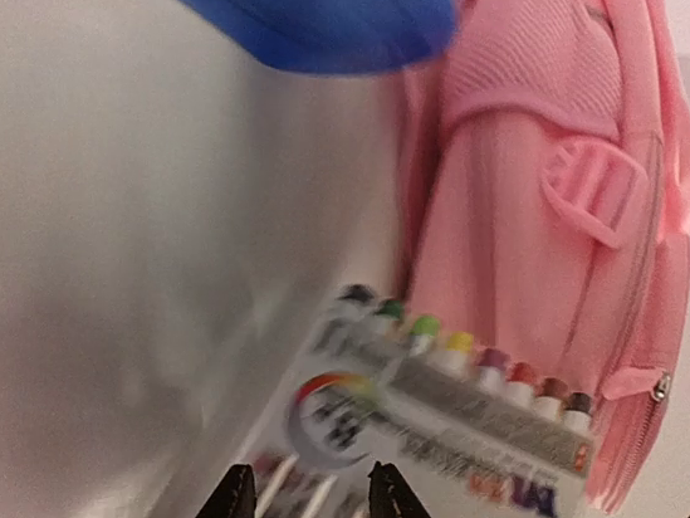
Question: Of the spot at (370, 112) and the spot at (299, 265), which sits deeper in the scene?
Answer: The spot at (370, 112).

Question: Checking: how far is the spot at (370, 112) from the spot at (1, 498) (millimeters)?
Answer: 162 mm.

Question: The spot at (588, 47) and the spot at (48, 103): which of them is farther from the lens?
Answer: The spot at (588, 47).

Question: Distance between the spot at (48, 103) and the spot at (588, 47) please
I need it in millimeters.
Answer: 192 mm.

